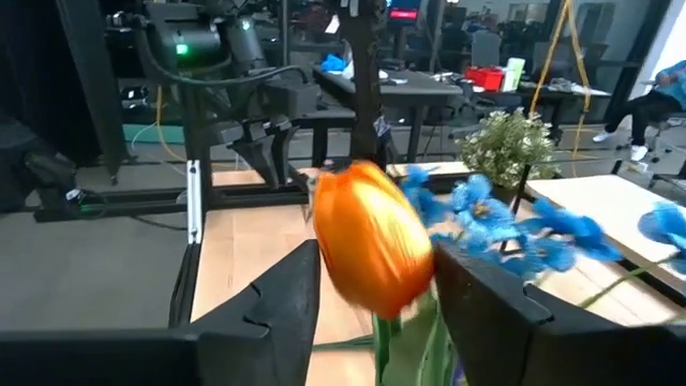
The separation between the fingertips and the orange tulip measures 1.2 cm.
